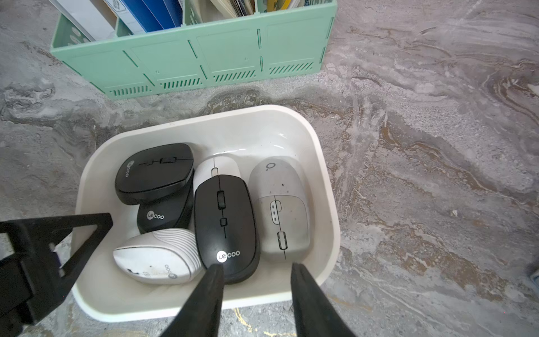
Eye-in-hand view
gripper-frame offset to the storage box at pixel x=204, y=123? (in cm)
Answer: left 6.6, up 3.5 and forward 14.2
The grey mouse at pixel x=280, y=210: left or right of the hand?
Answer: right
How far away along the pointing direction is the black mouse at pixel x=224, y=221 from the gripper fingertips? (in cm) Leave out the unit.
Answer: 7.2
Sideways move to line up with the black mouse at pixel x=224, y=221, please. (in cm)
Answer: left 3.8
How far must the end effector move forward until its tips are level with the grey mouse at pixel x=280, y=210? (in cm) Leave out the unit.
Answer: 9.2
